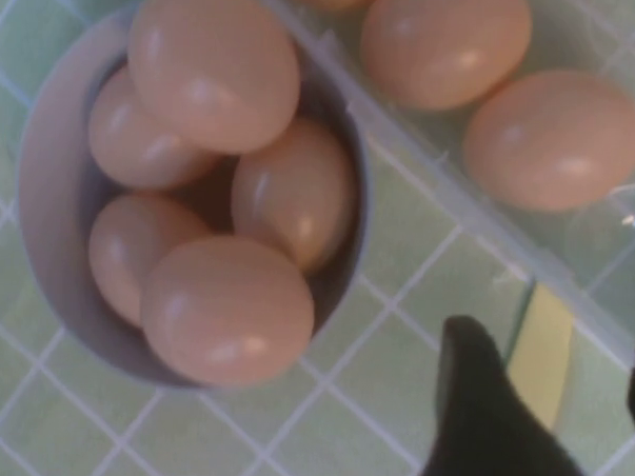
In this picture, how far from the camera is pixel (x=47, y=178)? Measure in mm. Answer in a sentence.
I'd say 224 millimeters.
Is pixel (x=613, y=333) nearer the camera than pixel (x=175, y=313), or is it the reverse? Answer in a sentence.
Pixel (x=613, y=333) is in front.
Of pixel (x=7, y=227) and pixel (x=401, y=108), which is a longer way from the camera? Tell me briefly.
Looks like pixel (x=7, y=227).
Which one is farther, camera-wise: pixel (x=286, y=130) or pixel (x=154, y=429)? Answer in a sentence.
That would be pixel (x=154, y=429).
